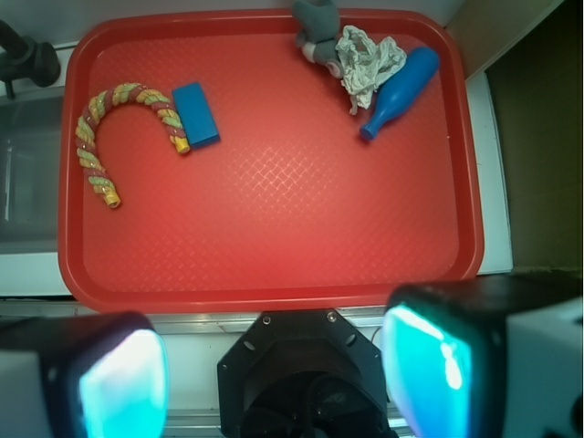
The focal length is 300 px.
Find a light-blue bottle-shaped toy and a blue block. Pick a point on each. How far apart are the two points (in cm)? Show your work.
Light-blue bottle-shaped toy: at (401, 91), depth ~ 29.6 cm
Blue block: at (196, 114), depth ~ 30.4 cm
Difference in the image plane ~ 20.9 cm
Depth difference = 30.4 - 29.6 = 0.8 cm
Straight-line distance = sqrt(difference in the image plane**2 + depth difference**2) = sqrt(20.9**2 + 0.8**2) = 20.9 cm
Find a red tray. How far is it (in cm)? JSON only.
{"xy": [274, 265], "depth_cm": 30.2}
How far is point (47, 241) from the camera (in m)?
0.308
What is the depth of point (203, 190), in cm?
30.7
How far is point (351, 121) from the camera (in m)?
0.317
